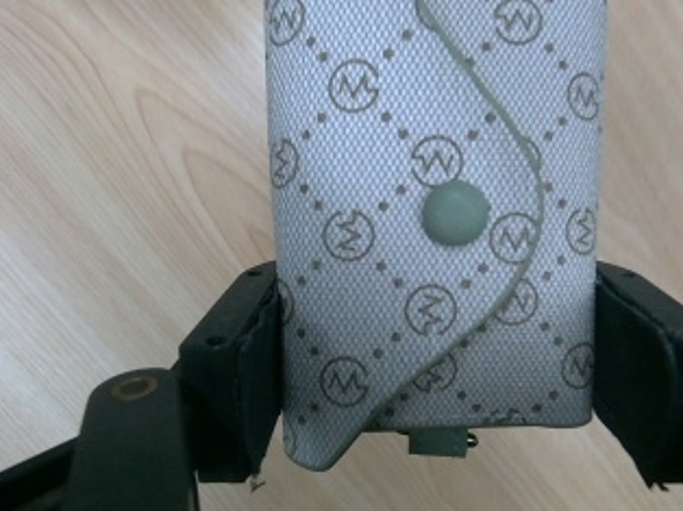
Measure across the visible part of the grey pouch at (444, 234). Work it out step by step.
Physical size ≈ 5.5 cm
Opposite edges: (277, 234), (592, 234)
Size in pixels = 592 - 277 = 315 px
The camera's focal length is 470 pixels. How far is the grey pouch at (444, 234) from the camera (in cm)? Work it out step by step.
Depth = focal length × physical size / size in pixels = 470 × 5.5 / 315 = 8.2 cm
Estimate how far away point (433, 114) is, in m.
0.08
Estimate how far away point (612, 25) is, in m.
0.21
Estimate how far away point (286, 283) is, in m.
0.08
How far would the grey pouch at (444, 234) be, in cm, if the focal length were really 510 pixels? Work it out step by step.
Depth = focal length × physical size / size in pixels = 510 × 5.5 / 315 = 8.9 cm
